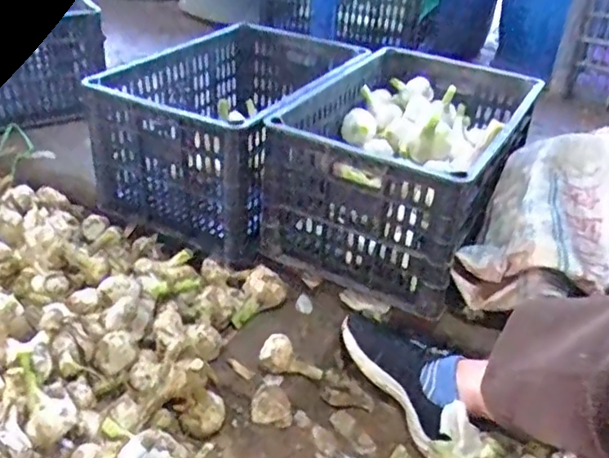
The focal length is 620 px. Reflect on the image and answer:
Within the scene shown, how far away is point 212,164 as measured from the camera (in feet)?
2.941

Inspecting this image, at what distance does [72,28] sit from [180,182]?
23.28 inches

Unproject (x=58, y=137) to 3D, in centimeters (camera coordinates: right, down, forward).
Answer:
(-54.4, -20.1, 136.4)

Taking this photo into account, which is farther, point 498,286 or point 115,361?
point 498,286

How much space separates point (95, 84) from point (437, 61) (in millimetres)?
637

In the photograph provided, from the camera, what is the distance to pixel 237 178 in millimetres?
893

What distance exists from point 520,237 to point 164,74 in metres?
0.687

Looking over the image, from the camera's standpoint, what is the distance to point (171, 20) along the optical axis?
2.282 metres

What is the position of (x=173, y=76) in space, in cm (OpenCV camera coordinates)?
(-24.2, -28.1, 113.9)

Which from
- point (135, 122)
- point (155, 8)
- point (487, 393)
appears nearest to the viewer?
point (487, 393)

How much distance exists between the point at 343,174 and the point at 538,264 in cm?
28.2

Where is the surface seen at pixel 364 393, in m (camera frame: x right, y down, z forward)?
(0.084, 0.231, 0.869)

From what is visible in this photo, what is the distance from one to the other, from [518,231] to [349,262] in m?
0.242

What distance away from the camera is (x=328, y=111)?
99.7 cm

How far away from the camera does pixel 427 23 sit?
1.762 metres

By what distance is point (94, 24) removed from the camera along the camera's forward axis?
1325 mm

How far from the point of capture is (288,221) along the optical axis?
93.1 cm

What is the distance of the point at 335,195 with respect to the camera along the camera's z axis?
34.18 inches

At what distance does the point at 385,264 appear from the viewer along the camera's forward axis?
2.911 ft

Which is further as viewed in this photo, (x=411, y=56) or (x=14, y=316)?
(x=411, y=56)

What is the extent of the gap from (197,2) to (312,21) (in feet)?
2.519

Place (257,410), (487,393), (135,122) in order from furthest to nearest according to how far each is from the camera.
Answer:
(135,122) > (257,410) > (487,393)

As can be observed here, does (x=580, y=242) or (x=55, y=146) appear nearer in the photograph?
(x=580, y=242)
